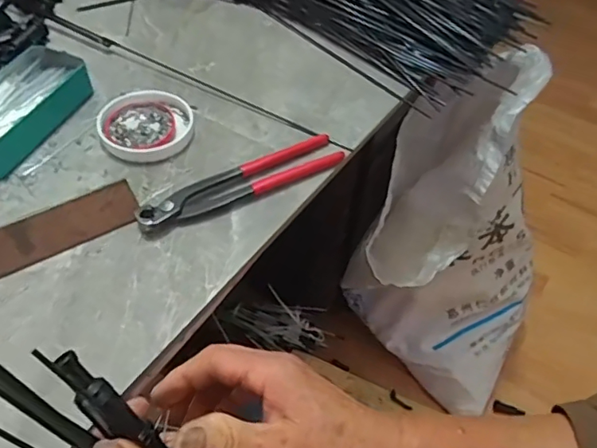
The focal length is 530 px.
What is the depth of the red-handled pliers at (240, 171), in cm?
47.8
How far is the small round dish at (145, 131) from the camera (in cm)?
51.8
